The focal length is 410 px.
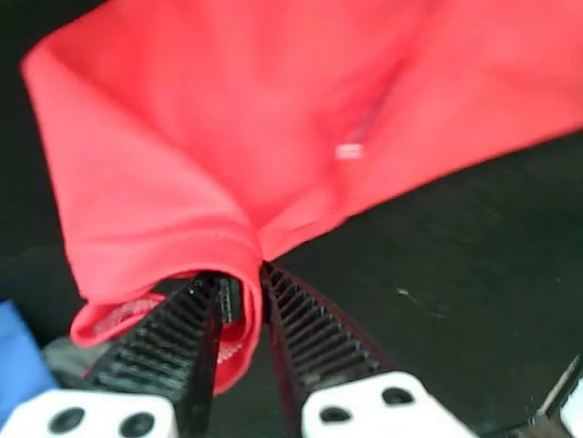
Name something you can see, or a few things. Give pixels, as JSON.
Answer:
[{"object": "red shirt", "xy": [272, 119]}]

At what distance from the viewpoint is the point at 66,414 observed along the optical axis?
2.82 inches

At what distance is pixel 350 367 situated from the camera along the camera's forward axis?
8.7cm

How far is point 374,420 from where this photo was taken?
2.85 inches

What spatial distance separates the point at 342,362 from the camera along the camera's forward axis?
8.8 centimetres

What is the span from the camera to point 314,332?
0.323 feet

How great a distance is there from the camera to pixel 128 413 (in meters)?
0.071

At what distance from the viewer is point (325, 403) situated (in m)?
0.076
